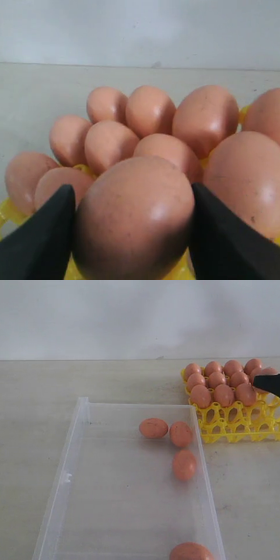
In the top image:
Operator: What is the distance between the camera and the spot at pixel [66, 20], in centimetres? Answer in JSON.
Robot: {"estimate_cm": 47.6}
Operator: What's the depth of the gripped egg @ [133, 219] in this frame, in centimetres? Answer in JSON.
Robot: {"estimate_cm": 9.0}
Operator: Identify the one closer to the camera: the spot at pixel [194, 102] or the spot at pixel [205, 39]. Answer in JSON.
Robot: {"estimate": "spot at pixel [194, 102]"}
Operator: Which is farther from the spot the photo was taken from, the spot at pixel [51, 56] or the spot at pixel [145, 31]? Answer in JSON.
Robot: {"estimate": "spot at pixel [51, 56]"}
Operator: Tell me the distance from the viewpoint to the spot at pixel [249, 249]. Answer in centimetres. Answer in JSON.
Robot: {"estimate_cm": 7.5}
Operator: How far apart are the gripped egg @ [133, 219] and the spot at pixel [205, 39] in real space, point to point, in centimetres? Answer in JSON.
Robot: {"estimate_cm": 29.0}
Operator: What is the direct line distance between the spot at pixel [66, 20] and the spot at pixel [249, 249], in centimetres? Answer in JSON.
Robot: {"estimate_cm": 48.5}
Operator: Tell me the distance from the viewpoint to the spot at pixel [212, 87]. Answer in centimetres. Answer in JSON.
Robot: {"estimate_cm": 19.7}
